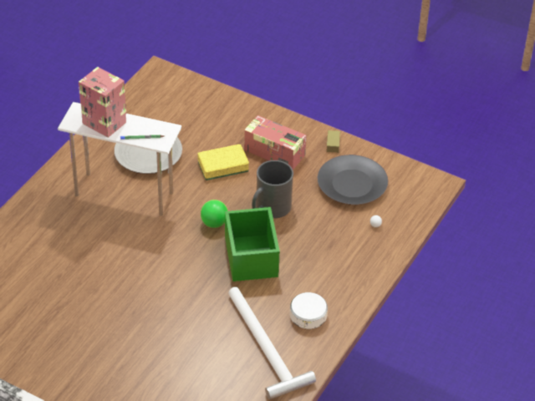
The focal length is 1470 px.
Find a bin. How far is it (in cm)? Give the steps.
Pixel: (252, 244)
Opposite edges: (249, 209), (255, 279)
Apparent span = sqrt((255 - 249)^2 + (279 - 209)^2) = 70 px
Physical span: about 17.0 cm
Distance = focal length * physical span / apparent span = 1470 * 17.0 / 70 = 357.0 cm
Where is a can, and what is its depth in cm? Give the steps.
Pixel: (308, 311)
Opposite edges: (290, 310), (327, 310)
Apparent span = 327 - 290 = 37 px
Physical span: about 8.3 cm
Distance = focal length * physical span / apparent span = 1470 * 8.3 / 37 = 329.8 cm
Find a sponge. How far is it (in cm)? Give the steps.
Pixel: (223, 162)
Opposite edges: (200, 167), (246, 157)
Apparent span = sqrt((246 - 200)^2 + (167 - 157)^2) = 47 px
Physical span: about 11.8 cm
Distance = focal length * physical span / apparent span = 1470 * 11.8 / 47 = 369.1 cm
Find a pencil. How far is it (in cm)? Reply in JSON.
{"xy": [141, 136], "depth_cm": 340.5}
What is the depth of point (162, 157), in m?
3.686
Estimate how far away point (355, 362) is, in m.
4.155
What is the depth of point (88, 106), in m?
3.384
